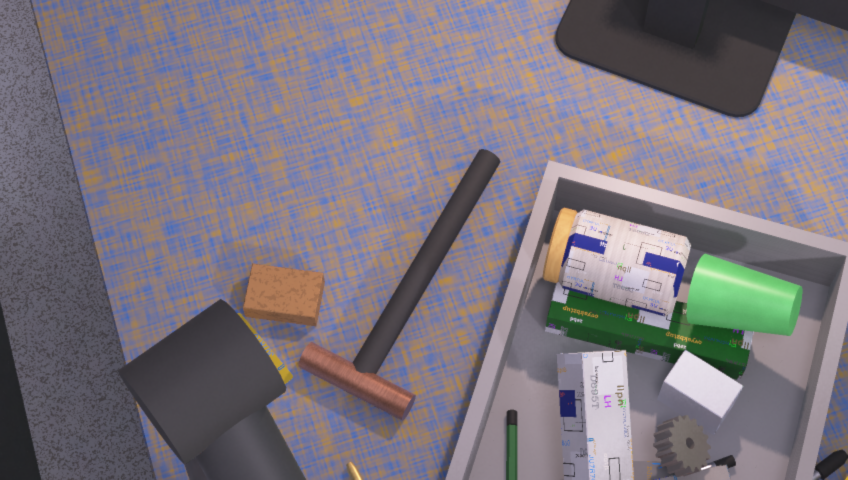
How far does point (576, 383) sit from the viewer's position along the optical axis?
4.392 feet

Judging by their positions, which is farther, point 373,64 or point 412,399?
point 373,64

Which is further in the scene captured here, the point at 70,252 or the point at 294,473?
the point at 70,252

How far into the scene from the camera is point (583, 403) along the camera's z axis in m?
1.33

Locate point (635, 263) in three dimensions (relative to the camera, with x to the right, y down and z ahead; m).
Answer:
(0.188, 0.021, 1.403)

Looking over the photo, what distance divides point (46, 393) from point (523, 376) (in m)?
1.13

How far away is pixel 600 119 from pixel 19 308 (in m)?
1.20

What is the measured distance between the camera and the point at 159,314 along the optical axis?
1.51 meters

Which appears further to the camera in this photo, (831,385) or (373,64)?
(373,64)

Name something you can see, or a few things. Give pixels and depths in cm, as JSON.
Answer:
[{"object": "plug", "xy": [830, 464], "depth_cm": 142.4}, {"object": "jar", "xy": [616, 260], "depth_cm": 140.6}]

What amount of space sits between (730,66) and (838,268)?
10.00 inches

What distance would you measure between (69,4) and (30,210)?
91.9cm

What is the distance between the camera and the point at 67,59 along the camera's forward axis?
1.63 m

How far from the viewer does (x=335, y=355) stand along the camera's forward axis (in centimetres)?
146.7

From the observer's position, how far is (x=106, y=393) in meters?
2.39

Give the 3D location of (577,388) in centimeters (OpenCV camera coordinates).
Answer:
(13.0, 12.6, 133.7)

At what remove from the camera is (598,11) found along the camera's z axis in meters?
1.63

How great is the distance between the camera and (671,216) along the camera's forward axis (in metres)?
1.48
